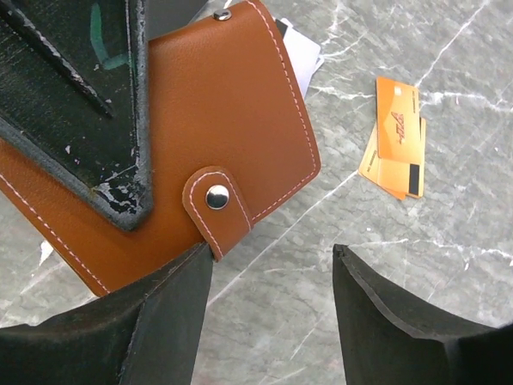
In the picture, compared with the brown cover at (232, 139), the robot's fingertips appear lower.
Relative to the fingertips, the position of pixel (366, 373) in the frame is lower.
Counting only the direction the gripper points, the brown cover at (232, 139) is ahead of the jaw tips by 1 inch.
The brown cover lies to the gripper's left.
